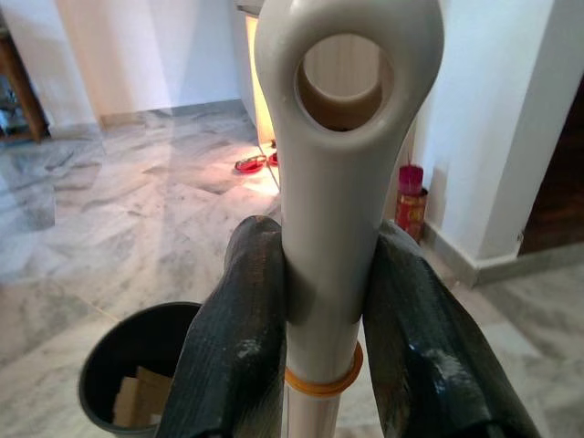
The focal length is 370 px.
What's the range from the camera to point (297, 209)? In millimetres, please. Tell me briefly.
Seen from the camera, point (297, 209) lies at a depth of 70 millimetres.

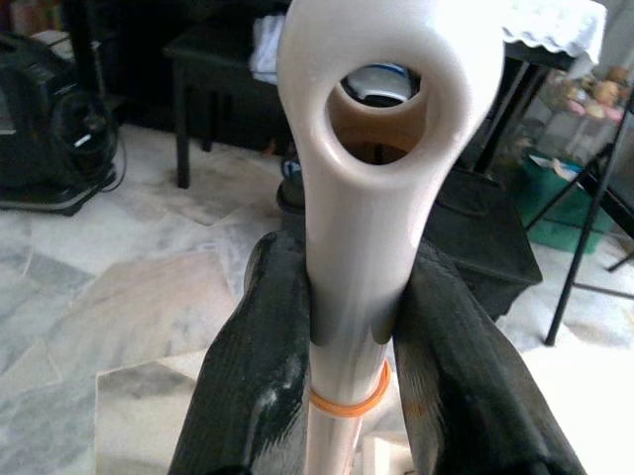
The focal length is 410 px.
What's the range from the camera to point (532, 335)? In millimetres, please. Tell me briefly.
Seen from the camera, point (532, 335) lies at a depth of 1132 millimetres.

